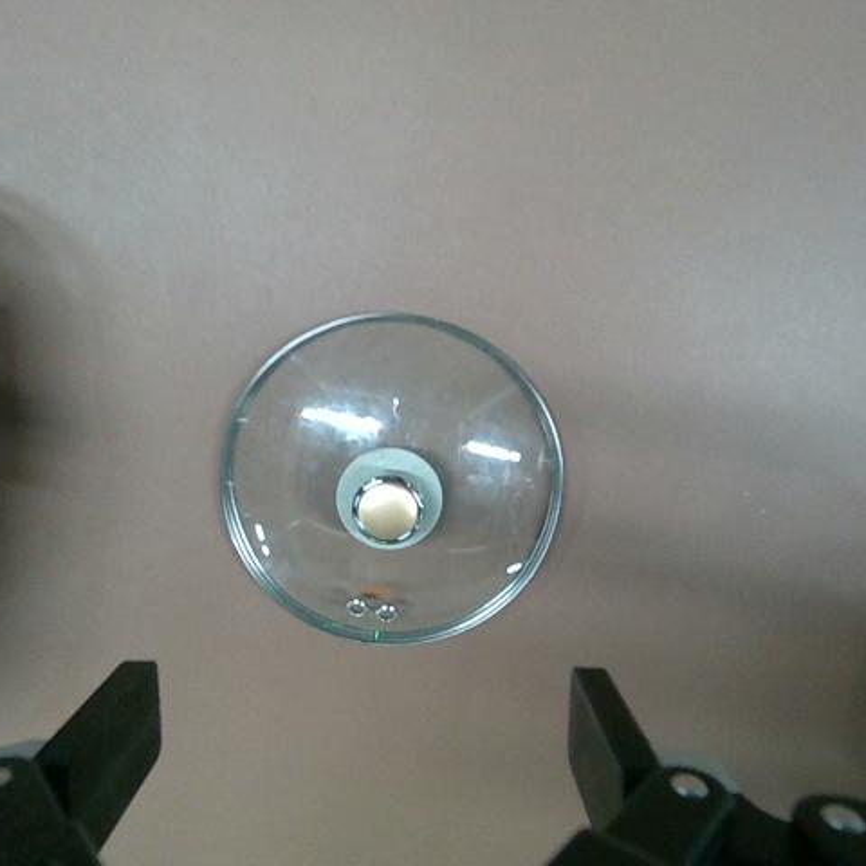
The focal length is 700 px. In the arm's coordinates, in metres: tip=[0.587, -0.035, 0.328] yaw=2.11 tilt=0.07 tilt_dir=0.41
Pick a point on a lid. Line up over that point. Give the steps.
Lid: pixel (392, 479)
Where the gripper would land: (398, 465)
Offset right in the image ~ -0.004 m
Offset up in the image ~ -0.006 m
Image right, in the arm's axes = (cos(yaw), sin(yaw)) = (cos(2.11), sin(2.11)) = (-0.513, 0.858)
Image up, in the arm's axes = (-sin(yaw), cos(yaw)) = (-0.858, -0.513)
Move = offset right * image right + offset up * image up = -0.004 * (-0.513, 0.858) + (-0.006) * (-0.858, -0.513) = (0.007, 0.000) m
Target = tip + move = (0.587, -0.035) + (0.007, 0.000) = (0.594, -0.035) m
Length of the move = sqrt(0.007**2 + 0.000**2) = 0.007 m
Lined up already (within 0.02 m)? 0.007 < 0.02, so yes
